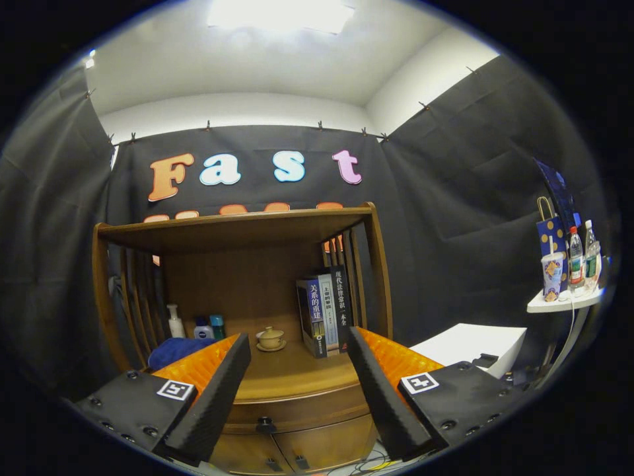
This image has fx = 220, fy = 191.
Estimate, in the real 3D scene, the distance from the white pump bottle at pixel (176, 322) to the saucer at pixel (271, 348). 327 mm
How far is the countertop at pixel (293, 373) away from the blue cloth at pixel (177, 350)? 329 mm
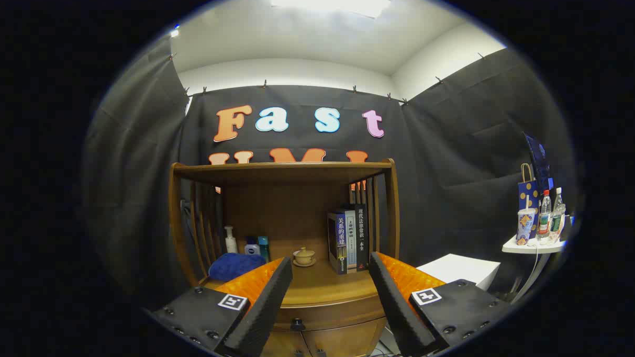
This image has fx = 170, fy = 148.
Estimate, in the real 3D scene, the distance from the surface at (451, 245) to the surface at (255, 188). 1453 mm
How far is the surface at (262, 177) away from the surface at (198, 155)? 1244 mm
